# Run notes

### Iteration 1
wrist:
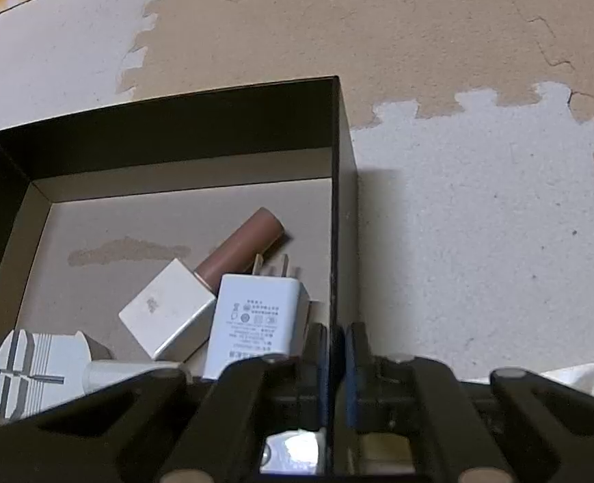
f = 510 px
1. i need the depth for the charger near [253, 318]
around 20.2 cm
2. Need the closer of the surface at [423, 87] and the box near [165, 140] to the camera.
the box near [165, 140]
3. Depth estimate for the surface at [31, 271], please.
around 27.2 cm

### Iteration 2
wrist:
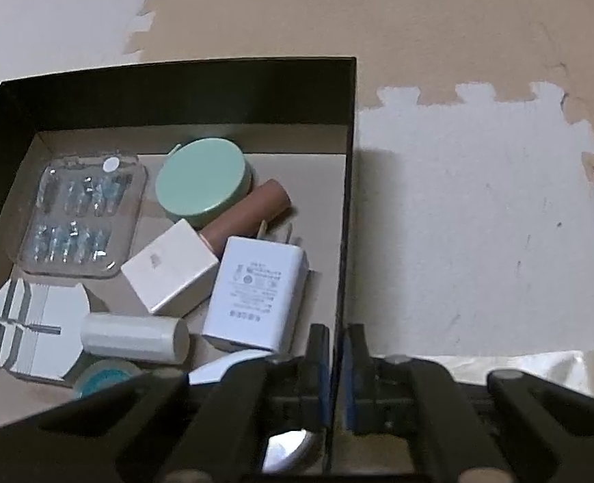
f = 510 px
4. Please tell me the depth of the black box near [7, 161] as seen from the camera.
around 25.2 cm
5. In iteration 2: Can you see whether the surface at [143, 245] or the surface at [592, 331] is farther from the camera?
the surface at [143, 245]
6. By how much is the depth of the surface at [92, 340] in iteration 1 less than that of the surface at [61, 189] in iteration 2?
5.7 cm
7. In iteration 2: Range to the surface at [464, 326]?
around 21.6 cm
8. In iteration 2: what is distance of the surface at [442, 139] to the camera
around 26.6 cm
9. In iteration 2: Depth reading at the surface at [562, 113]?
around 26.4 cm
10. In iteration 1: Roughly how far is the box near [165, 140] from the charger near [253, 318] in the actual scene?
around 10.1 cm
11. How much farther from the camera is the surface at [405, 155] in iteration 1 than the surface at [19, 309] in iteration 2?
3.5 cm
